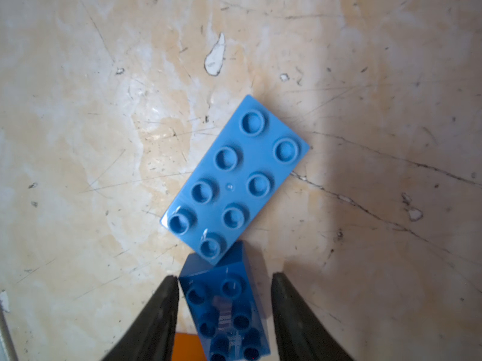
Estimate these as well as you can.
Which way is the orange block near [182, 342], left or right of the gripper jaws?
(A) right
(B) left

(B)

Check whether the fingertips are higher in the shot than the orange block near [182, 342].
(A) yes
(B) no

(A)

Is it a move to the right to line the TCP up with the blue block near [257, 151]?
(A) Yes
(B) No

(A)

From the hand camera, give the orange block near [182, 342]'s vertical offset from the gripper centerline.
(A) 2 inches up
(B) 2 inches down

(B)

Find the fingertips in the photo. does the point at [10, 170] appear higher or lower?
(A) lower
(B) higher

(B)

